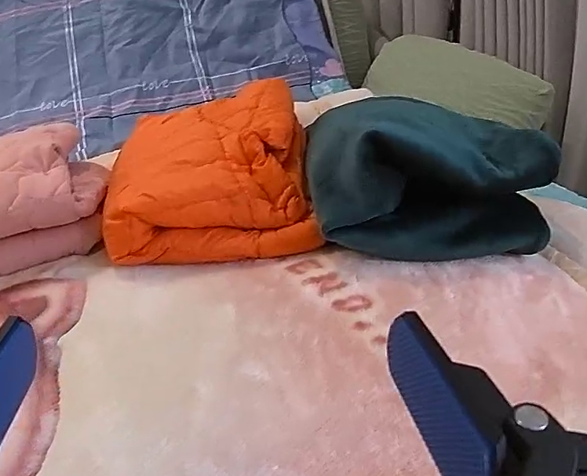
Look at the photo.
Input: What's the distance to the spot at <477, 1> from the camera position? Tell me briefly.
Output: Roughly 1.08 m.
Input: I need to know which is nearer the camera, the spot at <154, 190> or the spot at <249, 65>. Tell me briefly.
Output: Closer: the spot at <154, 190>
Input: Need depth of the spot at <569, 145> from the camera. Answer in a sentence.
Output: It's roughly 0.98 m from the lens.
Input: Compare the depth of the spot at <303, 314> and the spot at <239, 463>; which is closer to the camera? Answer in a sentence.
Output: It's the spot at <239, 463>.
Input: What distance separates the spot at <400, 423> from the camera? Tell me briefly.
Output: 0.30 m, roughly.
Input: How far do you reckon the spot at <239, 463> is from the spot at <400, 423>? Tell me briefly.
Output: Just about 0.11 m.
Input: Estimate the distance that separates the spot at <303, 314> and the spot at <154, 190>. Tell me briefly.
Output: ~0.22 m
